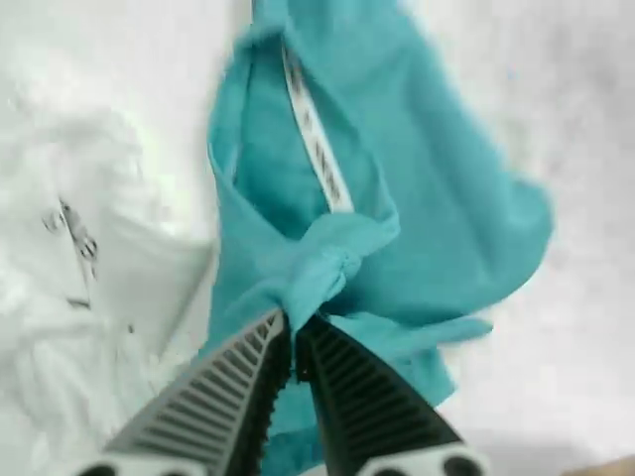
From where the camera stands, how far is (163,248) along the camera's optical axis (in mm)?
239

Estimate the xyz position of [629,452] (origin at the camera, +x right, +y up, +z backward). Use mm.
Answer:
(151, -104, -215)

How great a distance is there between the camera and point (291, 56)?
0.203 m

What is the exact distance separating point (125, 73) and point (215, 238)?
0.098 metres

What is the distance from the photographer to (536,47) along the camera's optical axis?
7.45 inches

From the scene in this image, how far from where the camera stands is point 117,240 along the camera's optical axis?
237 millimetres

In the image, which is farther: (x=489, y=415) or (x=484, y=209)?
(x=489, y=415)

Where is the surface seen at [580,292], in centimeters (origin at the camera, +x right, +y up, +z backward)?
(12.0, -2.5, -20.6)

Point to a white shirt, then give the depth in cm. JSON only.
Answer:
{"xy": [100, 258], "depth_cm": 25.1}

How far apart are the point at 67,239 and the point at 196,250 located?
77 millimetres

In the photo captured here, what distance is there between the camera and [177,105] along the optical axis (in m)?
0.234

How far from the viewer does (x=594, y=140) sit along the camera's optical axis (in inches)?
7.54

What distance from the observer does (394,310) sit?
0.632 ft

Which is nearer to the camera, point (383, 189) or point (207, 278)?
point (383, 189)

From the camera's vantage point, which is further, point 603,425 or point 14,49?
point 14,49

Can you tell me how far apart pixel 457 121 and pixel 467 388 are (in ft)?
0.434

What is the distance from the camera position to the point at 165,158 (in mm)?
242

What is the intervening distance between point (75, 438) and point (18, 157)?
6.11 inches
